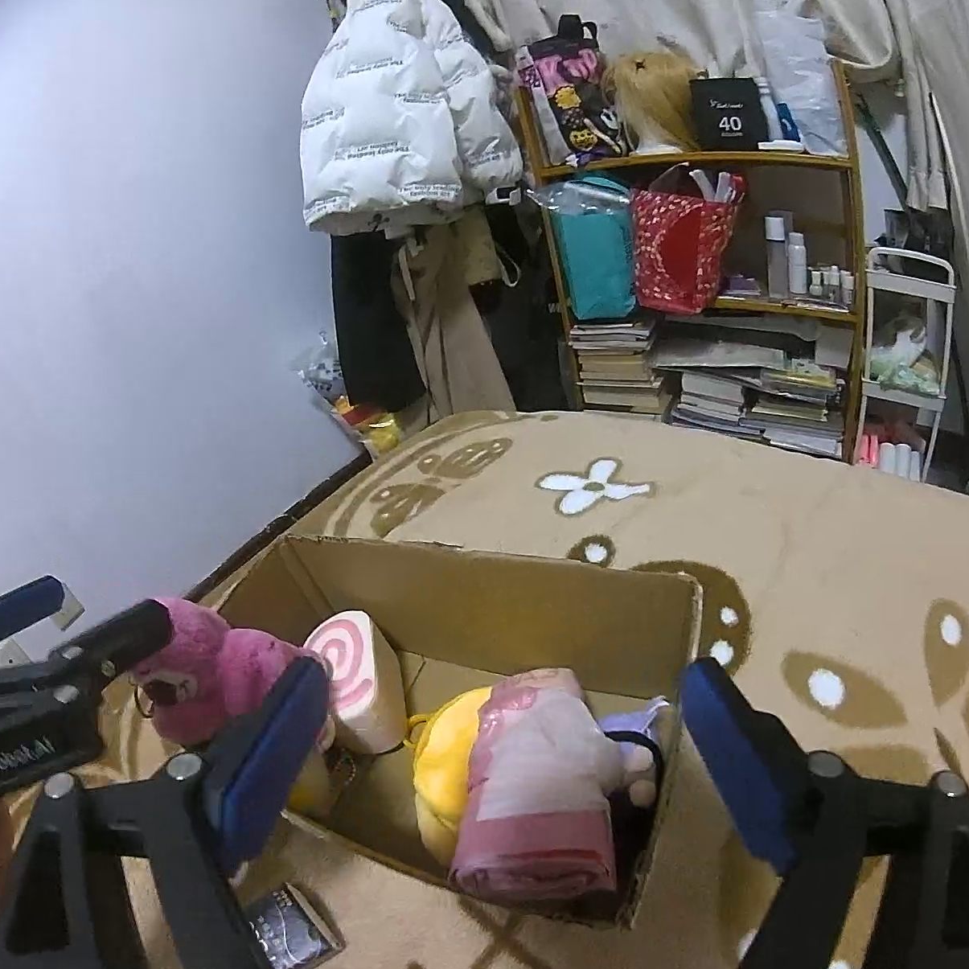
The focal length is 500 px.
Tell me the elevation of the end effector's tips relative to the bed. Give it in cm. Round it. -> 16
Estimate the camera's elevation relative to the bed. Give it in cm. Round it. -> 26
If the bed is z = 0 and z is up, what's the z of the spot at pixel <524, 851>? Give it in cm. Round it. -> 12
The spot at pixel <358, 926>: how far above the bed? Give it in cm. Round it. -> 0
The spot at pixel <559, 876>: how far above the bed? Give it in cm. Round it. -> 11
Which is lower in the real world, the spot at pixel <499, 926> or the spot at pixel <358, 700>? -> spot at pixel <499, 926>
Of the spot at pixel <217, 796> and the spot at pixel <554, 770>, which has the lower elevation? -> spot at pixel <554, 770>
